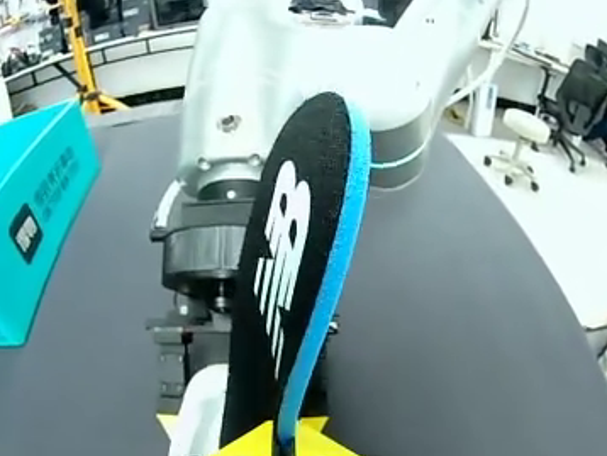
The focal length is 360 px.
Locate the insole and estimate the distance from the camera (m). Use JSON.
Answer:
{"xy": [297, 246], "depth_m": 0.102}

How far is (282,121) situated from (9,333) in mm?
344

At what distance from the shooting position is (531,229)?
1752 mm

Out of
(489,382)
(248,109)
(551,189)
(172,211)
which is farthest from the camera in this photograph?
(551,189)

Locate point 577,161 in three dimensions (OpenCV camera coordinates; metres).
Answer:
(2.570, -0.747, 2.632)

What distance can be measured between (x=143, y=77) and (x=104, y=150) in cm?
251.4

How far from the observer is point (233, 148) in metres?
0.232

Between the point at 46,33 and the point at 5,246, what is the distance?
261.6 cm

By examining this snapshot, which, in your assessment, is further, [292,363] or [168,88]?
[168,88]

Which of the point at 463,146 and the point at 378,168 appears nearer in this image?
the point at 378,168

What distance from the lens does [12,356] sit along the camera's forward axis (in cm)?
27.7

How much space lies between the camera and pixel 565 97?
2191 mm

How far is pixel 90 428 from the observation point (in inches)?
9.29

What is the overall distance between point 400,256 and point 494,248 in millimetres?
144

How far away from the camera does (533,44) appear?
272.5 centimetres

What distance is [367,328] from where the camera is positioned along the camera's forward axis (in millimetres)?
335

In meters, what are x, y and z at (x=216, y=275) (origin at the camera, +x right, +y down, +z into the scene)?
(-0.042, 0.023, 0.170)

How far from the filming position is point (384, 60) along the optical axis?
25.6cm
